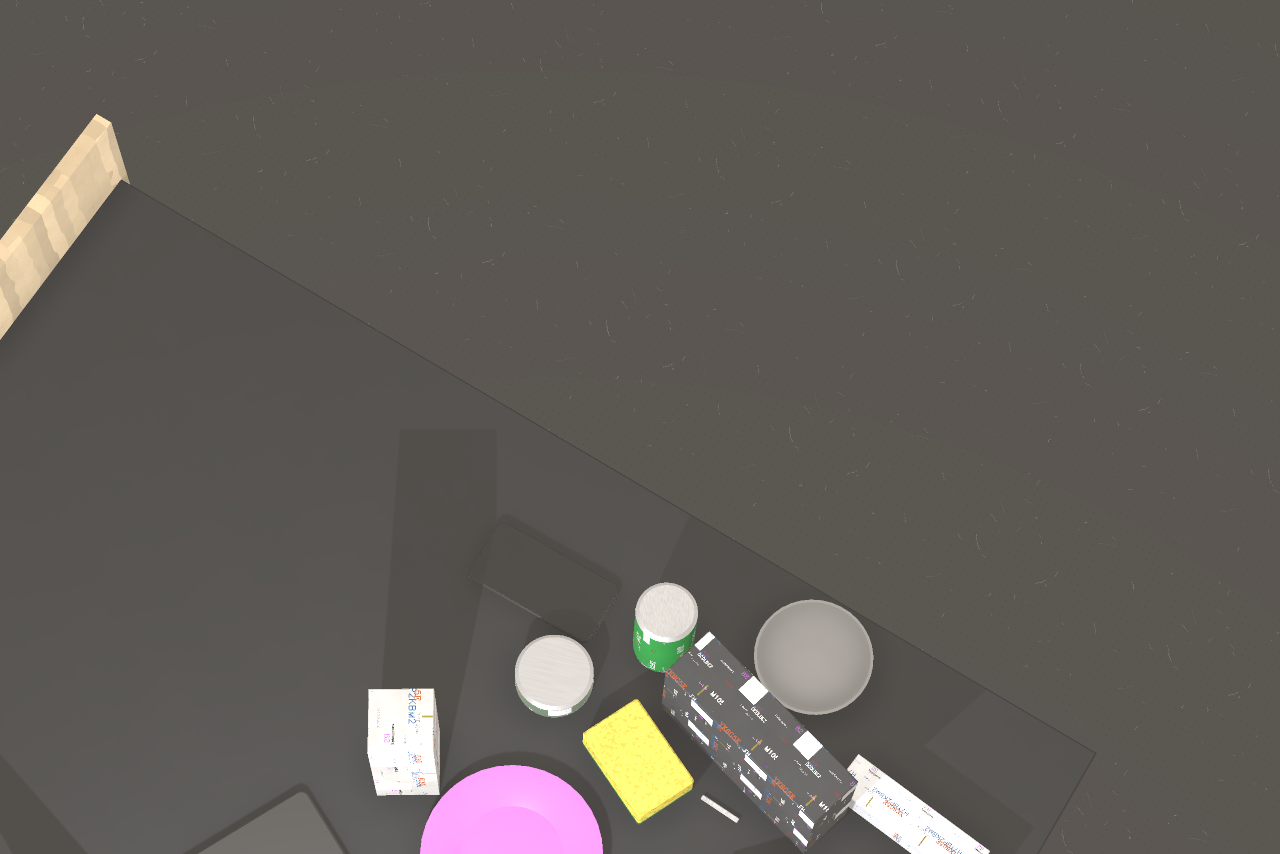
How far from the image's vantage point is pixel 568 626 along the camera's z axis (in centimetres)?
331.2

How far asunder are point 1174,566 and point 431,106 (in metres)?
1.22

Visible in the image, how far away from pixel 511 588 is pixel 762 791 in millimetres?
366

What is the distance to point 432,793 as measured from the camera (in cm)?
324.3

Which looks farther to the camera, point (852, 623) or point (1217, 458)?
point (1217, 458)

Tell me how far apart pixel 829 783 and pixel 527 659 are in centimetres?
36.9

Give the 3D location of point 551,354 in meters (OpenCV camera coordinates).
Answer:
(-0.122, -0.100, 4.169)

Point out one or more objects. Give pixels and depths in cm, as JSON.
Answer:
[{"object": "bowl", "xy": [813, 657], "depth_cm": 331.1}]

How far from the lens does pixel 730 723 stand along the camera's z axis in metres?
3.14

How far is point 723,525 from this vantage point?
4089 millimetres

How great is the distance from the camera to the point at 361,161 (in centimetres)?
426.5

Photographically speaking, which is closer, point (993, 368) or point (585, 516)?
point (585, 516)

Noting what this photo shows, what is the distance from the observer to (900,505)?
13.469 feet

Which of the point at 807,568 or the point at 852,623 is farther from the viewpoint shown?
the point at 807,568

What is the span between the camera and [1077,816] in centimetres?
396.0

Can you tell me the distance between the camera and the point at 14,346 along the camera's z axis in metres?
3.42

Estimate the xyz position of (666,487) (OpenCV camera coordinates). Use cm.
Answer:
(3.6, 8.2, 410.6)

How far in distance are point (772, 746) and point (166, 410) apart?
797mm
